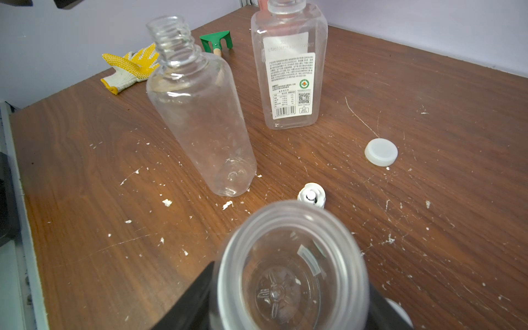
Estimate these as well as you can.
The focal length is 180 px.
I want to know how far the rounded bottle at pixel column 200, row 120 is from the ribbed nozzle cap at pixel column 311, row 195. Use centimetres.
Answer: About 14.2 cm.
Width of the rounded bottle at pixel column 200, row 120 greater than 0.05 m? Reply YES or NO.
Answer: YES.
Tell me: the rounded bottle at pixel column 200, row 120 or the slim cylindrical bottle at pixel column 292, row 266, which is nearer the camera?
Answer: The slim cylindrical bottle.
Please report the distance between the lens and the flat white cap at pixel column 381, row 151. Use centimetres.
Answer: About 26.6 cm.
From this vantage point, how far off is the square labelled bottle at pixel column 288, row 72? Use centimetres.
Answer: About 23.8 cm.
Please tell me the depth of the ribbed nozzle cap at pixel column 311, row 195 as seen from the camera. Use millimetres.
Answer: About 219 mm.
